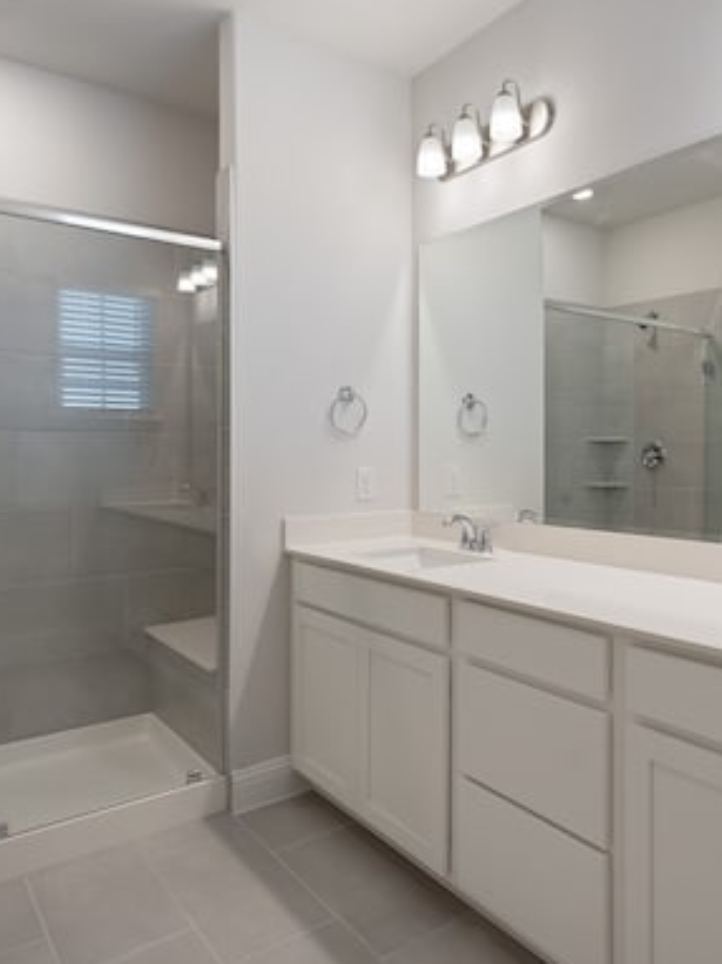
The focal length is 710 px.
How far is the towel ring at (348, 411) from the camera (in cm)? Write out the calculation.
Edge pixels: (347, 384), (347, 438)
Actual size ~ 19.4 cm
Size in pixels = 438 - 384 = 54 px
Depth = focal length * actual size / size in pixels = 710 * 19.4 / 54 = 255.1 cm
